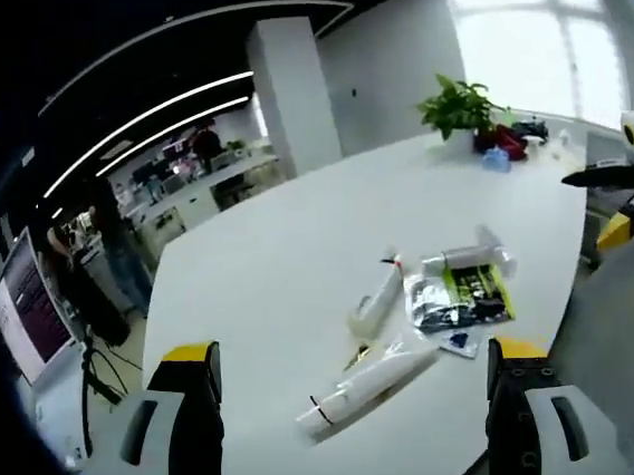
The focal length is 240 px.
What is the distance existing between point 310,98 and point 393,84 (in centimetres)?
100.5

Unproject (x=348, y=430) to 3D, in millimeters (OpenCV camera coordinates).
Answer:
(27, 210, 192)

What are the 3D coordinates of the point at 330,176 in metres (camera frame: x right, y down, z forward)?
(0.059, -0.269, 1.023)

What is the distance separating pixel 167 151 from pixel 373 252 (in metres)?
4.938

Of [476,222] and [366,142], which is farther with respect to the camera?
[366,142]

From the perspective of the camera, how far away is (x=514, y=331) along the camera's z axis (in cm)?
20.9

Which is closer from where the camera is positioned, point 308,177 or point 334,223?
point 334,223

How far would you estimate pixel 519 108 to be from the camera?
4.190ft

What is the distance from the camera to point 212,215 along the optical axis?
2.194 m

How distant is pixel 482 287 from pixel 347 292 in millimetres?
220

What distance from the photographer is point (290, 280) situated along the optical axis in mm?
460

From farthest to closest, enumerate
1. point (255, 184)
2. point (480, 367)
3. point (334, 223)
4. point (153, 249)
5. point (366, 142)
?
point (255, 184) > point (366, 142) > point (153, 249) > point (334, 223) > point (480, 367)

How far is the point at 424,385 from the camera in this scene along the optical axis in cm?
21.0

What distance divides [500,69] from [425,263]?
7.479 ft

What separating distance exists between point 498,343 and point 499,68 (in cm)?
246.2

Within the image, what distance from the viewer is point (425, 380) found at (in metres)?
0.214

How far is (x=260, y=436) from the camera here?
0.673 feet

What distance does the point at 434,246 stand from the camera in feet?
1.353

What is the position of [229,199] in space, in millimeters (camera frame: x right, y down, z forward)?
(-1314, -570, 3328)

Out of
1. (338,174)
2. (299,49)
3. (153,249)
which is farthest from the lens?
(153,249)

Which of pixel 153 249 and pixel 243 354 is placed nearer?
pixel 243 354

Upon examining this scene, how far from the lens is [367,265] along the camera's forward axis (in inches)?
16.97

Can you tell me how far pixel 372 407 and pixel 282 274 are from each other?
324 millimetres
